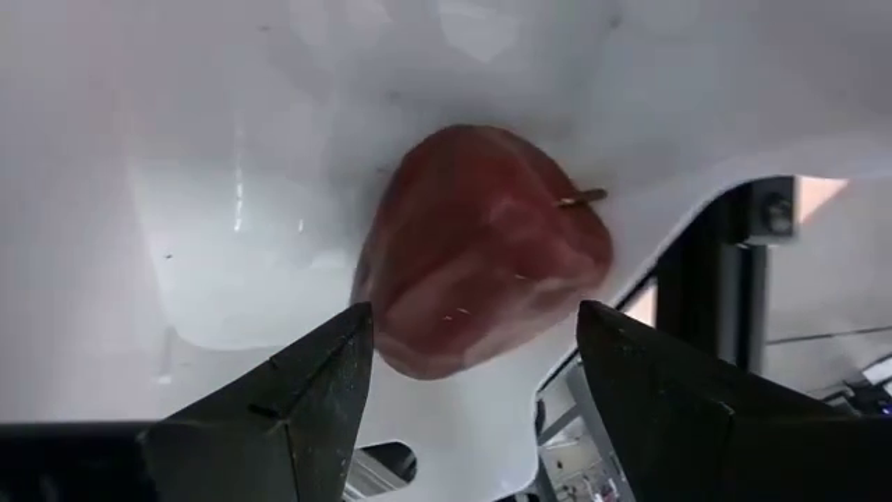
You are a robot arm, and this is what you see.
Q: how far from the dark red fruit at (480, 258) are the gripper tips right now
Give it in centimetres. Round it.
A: 2 cm
